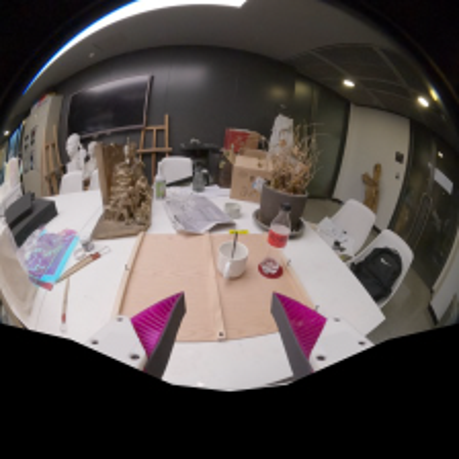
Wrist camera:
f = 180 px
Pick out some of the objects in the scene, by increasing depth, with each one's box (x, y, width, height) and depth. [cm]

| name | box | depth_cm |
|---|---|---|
| white mug | [217, 242, 31, 37] | 49.0 |
| wooden drawing board | [115, 234, 196, 108] | 55.9 |
| plastic bottle | [258, 203, 33, 76] | 55.9 |
| brown sculpture | [92, 143, 60, 97] | 72.2 |
| newspaper | [164, 195, 72, 39] | 87.1 |
| plastic bottle | [154, 164, 12, 37] | 94.4 |
| cardboard box | [230, 150, 43, 53] | 101.2 |
| white chair | [330, 199, 45, 55] | 129.0 |
| white chair | [90, 170, 10, 21] | 139.4 |
| white chair | [158, 156, 35, 28] | 184.2 |
| cardboard box | [223, 129, 37, 25] | 209.8 |
| brown sculpture | [363, 164, 18, 49] | 250.8 |

